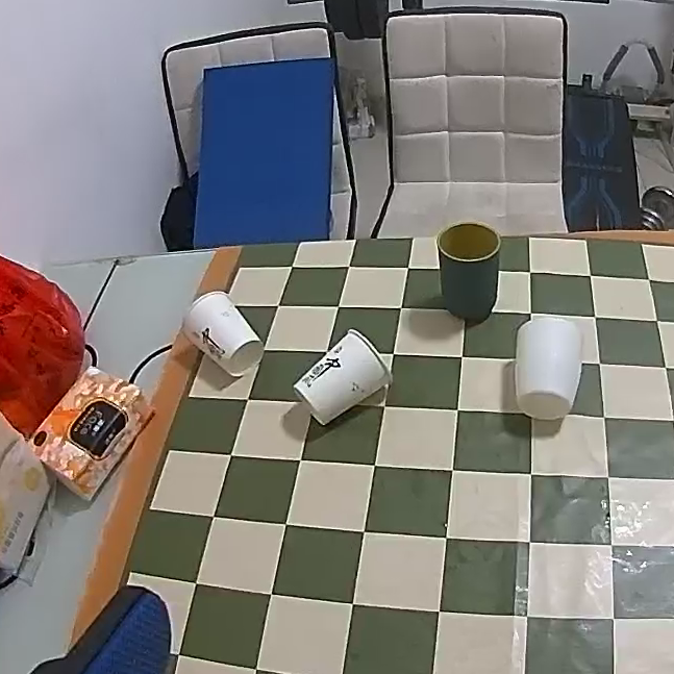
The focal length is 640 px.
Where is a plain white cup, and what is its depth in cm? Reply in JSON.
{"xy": [548, 367], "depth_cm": 64.4}
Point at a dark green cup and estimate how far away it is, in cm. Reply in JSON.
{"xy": [469, 269], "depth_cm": 70.1}
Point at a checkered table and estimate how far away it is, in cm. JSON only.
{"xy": [427, 632], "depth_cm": 54.9}
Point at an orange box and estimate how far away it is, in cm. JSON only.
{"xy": [91, 429], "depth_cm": 63.9}
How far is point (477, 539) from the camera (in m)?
0.604
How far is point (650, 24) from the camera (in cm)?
200.4
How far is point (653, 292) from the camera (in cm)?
78.9
